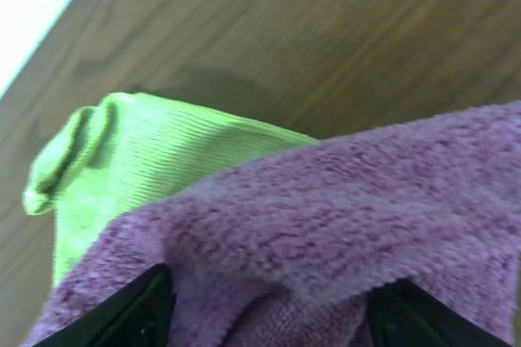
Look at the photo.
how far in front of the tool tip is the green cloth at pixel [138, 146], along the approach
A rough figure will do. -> 6 cm.
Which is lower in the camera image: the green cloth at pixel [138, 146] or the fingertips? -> The fingertips.
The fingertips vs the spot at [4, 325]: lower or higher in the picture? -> Higher.
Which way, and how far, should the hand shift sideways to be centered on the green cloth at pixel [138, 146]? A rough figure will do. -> Left 6 cm.
